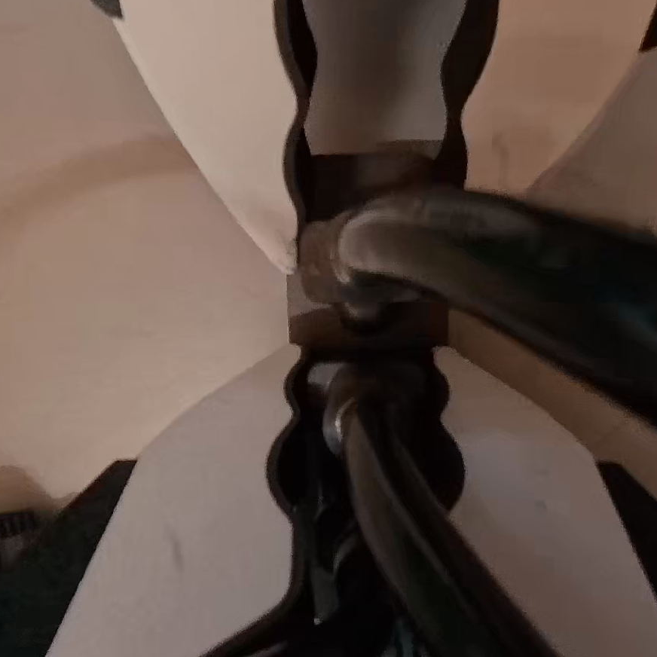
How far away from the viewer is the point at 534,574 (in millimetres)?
70

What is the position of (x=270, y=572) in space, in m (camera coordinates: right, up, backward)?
(-0.007, -0.031, -0.073)

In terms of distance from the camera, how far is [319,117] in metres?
0.167

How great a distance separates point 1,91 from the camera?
172 mm

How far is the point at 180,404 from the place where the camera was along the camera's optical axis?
0.581 ft

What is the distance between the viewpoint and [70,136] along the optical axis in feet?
0.563

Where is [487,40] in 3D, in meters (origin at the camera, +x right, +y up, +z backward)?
(0.023, 0.039, -0.090)

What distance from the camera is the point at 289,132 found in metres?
0.102

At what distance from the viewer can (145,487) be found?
0.088 metres

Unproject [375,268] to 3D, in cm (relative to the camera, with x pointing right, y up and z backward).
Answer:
(0.6, 0.7, -7.8)

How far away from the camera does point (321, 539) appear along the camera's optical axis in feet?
0.369

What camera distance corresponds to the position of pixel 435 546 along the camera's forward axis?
6.5cm
